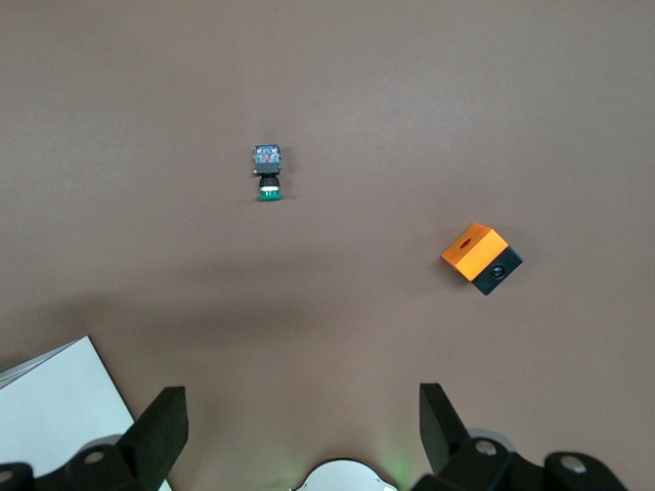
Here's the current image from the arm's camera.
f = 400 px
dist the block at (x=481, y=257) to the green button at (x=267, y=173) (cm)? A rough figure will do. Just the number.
32
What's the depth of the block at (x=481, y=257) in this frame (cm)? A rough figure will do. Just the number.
54
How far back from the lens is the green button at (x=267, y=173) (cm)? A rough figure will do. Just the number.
57
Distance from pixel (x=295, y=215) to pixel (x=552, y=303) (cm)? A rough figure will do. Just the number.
43
